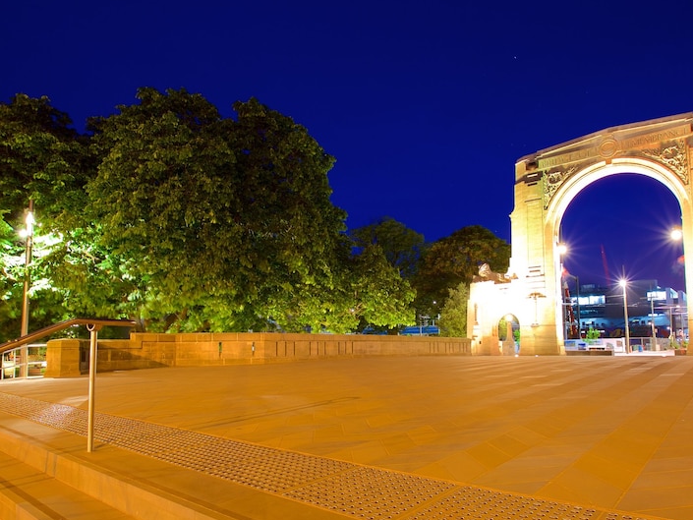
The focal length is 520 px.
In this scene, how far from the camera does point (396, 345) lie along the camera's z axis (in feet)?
70.3

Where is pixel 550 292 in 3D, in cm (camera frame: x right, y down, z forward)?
(1215, 193, 2981)

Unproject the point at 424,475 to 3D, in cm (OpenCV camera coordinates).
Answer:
(49, 134, 318)

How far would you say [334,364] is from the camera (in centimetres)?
1441

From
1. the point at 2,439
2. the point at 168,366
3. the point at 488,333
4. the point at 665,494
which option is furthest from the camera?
the point at 488,333

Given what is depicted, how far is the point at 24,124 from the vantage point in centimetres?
1731

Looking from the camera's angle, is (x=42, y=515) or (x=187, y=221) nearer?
(x=42, y=515)

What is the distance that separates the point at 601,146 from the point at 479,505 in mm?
30641

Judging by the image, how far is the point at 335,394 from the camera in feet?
23.7

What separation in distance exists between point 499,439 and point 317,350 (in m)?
12.9

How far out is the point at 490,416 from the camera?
16.4 feet

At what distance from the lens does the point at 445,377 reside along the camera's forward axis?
9539 mm

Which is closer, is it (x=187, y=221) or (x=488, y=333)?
(x=187, y=221)

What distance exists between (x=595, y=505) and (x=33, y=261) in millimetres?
17275

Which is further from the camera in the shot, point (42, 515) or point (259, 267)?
point (259, 267)

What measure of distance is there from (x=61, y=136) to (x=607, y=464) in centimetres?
2115

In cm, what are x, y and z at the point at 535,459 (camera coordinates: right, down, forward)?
(127, 134, 338)

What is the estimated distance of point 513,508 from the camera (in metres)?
2.54

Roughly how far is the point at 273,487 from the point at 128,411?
12.4 ft

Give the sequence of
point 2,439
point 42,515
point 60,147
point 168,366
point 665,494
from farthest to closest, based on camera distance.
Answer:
point 60,147 → point 168,366 → point 2,439 → point 42,515 → point 665,494

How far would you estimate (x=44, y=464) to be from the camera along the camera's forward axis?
4230 millimetres

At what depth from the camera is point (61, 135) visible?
64.7 feet

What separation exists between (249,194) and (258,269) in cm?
249
